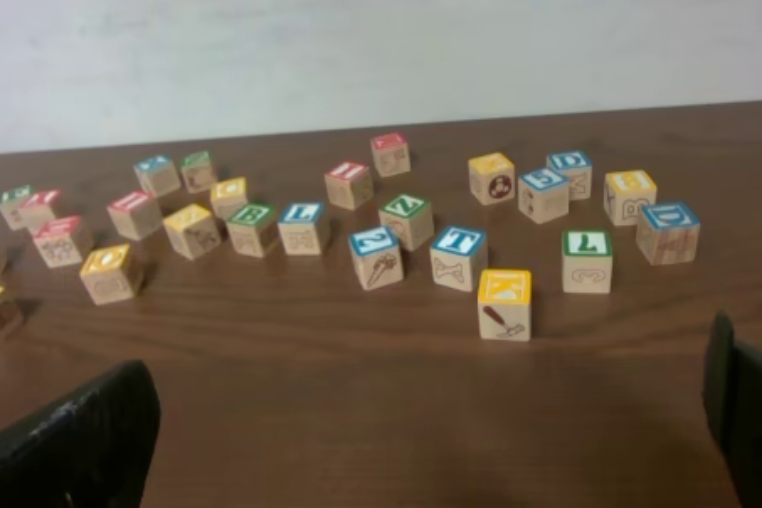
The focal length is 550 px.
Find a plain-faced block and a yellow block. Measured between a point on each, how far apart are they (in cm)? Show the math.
Plain-faced block: at (668, 227), depth ≈ 35.3 cm
Yellow block: at (503, 283), depth ≈ 32.4 cm
Gap in the image plane ≈ 11.6 cm
Depth gap = 35.3 - 32.4 = 2.9 cm
Total distance = √(gap in the image plane² + depth gap²) = √(11.6² + 2.9²) = 12.0 cm
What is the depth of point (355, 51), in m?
0.589
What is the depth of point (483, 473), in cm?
25.7
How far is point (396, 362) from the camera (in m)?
0.323
